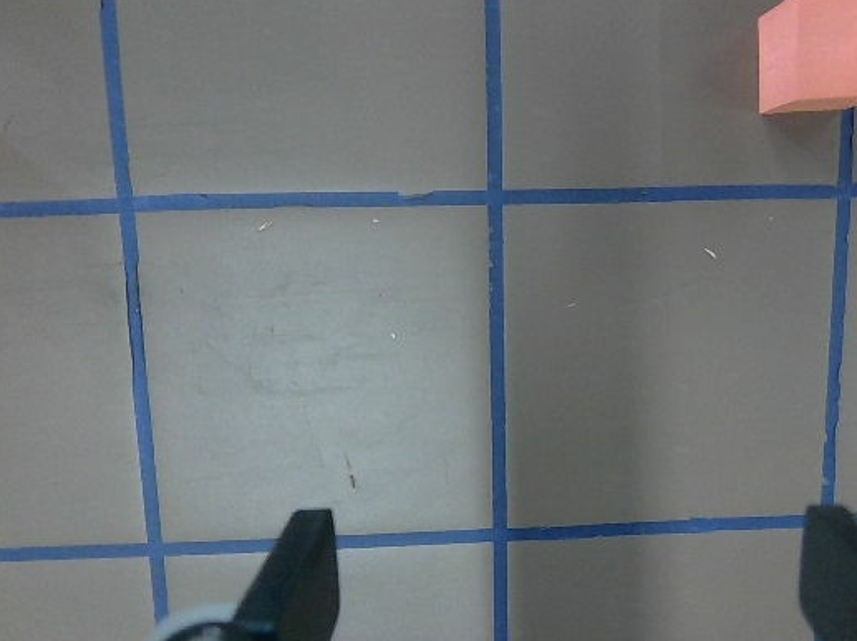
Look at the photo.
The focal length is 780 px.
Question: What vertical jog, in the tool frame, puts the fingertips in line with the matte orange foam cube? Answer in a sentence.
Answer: The up/down move of the end effector in its own frame that lines it up with the matte orange foam cube is 0.147m up.

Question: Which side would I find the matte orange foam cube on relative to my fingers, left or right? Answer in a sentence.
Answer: Compared with the jaws, the matte orange foam cube is off to the right.

